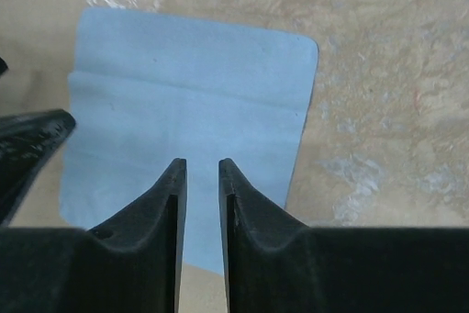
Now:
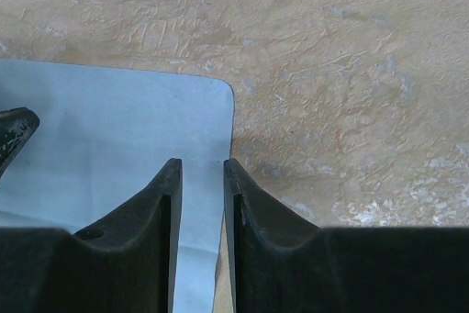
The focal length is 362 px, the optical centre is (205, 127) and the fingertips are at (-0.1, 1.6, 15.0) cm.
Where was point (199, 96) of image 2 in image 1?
[285, 50]
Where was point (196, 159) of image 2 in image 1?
[275, 109]
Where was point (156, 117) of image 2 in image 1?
[241, 69]
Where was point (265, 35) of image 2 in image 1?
out of view
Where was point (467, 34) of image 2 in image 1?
out of view
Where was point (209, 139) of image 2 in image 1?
[290, 91]
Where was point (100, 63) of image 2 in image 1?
[195, 16]
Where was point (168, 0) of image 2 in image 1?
out of view
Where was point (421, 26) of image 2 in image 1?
out of view
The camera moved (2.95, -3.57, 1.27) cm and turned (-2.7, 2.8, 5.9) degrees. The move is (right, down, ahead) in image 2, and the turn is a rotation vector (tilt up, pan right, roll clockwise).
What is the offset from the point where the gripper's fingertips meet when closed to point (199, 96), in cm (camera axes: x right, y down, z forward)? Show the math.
Same point in image 1: (285, 50)
Lens distortion: small
Corrected for the turn = (285, 50) rotated by (2.7, -2.8, -5.9) degrees = (258, 26)
Shift in y = 26 - 96 = -70 px
Pixels from centre = 26 - 127 = -101 px
Depth = (focal length * move down - pixels from centre * move ahead) / shift = (362 * (-3.57) - (-101) * 1.27) / (-70) = (-1292.34 - (-128.27)) / (-70) = -1164.07 / (-70) = 16.6 cm
Right of the camera = (x - centre x) * depth / focal length = (199 - 205) * 16.6 / 362 = -0.3 cm
Down from the camera = (y - centre y) * depth / focal length = (96 - 127) * 16.6 / 362 = -1.4 cm
Offset = (right, down, depth) - fingertips = (-0.3, -1.4, 16.6) - (-0.1, 1.6, 15.0) = (-0.2, -3.0, 1.6) cm
If I closed now, would that point be between the fingertips? no
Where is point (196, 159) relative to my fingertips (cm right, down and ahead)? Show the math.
Same point in image 1: (275, 109)
Lens distortion: small
Corrected for the turn = (275, 109) rotated by (2.7, -2.8, -5.9) degrees = (254, 86)
Shift in y = 86 - 159 = -73 px
Pixels from centre = 86 - 127 = -41 px
Depth = (focal length * move down - pixels from centre * move ahead) / shift = (362 * (-3.57) - (-41) * 1.27) / (-73) = (-1292.34 - (-52.07)) / (-73) = -1240.27 / (-73) = 17.0 cm
Right of the camera = (x - centre x) * depth / focal length = (196 - 205) * 17.0 / 362 = -0.4 cm
Down from the camera = (y - centre y) * depth / focal length = (159 - 127) * 17.0 / 362 = 1.5 cm
Offset = (right, down, depth) - fingertips = (-0.4, 1.5, 17.0) - (-0.1, 1.6, 15.0) = (-0.3, -0.1, 2.0) cm
If I closed now, would that point be between the fingertips? maybe
